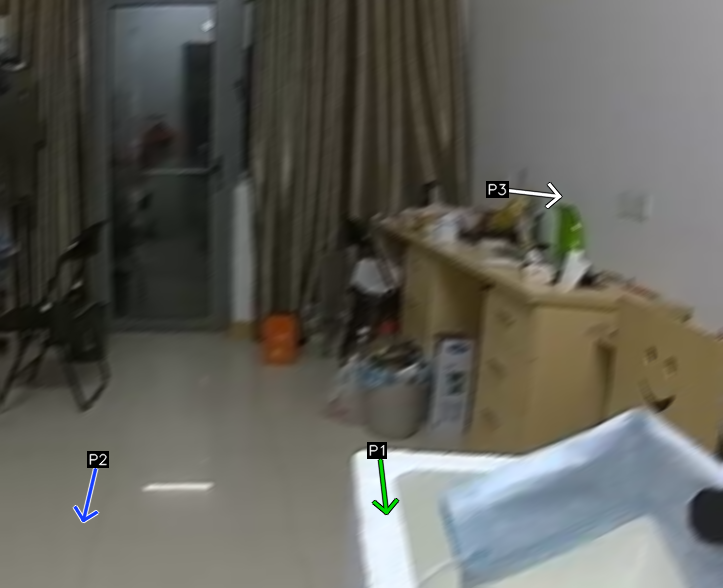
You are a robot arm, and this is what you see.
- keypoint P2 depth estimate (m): 1.80
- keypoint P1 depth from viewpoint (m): 0.27
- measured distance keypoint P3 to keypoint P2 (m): 2.24
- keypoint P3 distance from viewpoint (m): 2.82
